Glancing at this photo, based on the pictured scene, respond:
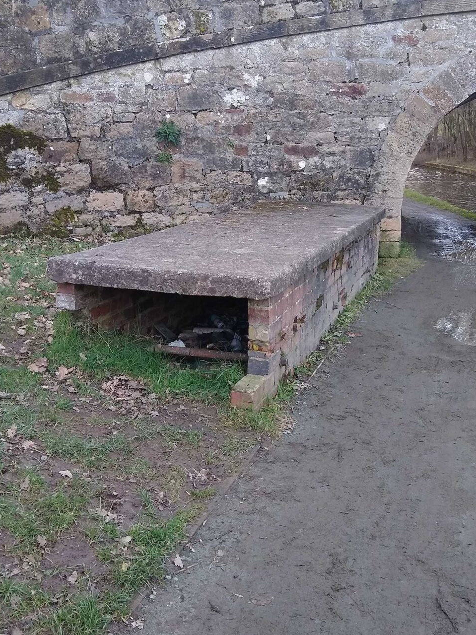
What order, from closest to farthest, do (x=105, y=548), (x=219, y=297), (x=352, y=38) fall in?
(x=105, y=548) < (x=219, y=297) < (x=352, y=38)

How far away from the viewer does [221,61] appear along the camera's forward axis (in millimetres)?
7140

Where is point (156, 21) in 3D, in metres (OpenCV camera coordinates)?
(-0.94, -3.42, 6.98)

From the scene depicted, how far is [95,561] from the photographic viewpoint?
250 cm

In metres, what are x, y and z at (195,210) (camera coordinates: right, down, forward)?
(-0.52, -1.31, 7.56)

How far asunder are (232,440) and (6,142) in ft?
17.2

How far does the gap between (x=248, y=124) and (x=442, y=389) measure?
425 centimetres

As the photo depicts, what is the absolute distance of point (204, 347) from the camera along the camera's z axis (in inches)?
183

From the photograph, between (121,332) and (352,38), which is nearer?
(121,332)

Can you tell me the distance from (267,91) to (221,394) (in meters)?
4.61

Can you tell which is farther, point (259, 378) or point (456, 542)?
point (259, 378)

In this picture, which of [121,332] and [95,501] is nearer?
[95,501]

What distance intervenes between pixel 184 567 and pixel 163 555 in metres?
0.10

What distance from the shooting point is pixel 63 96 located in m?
7.08

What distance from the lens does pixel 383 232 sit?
784cm

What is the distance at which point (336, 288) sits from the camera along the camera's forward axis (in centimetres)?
549

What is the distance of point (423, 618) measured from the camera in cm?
233

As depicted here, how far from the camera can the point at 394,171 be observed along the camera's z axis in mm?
7301

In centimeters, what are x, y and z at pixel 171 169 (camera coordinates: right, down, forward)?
(-80, -179, 742)

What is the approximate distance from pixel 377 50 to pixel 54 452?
5.91 meters

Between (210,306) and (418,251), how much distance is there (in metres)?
4.66

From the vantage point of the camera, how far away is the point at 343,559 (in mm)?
2634

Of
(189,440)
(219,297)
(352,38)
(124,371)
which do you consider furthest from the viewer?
(352,38)
